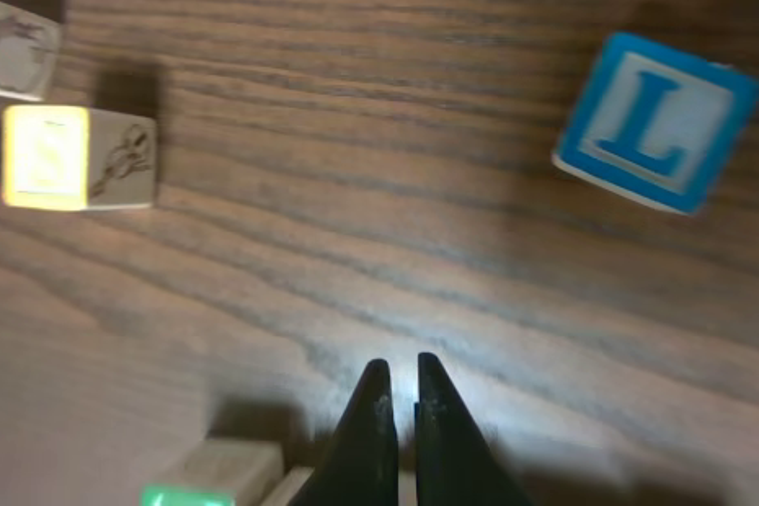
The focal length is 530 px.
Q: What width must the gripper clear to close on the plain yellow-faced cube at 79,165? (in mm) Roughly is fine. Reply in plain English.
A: Maybe 29 millimetres.
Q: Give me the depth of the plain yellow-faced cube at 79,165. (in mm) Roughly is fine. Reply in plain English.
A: 150 millimetres or so.
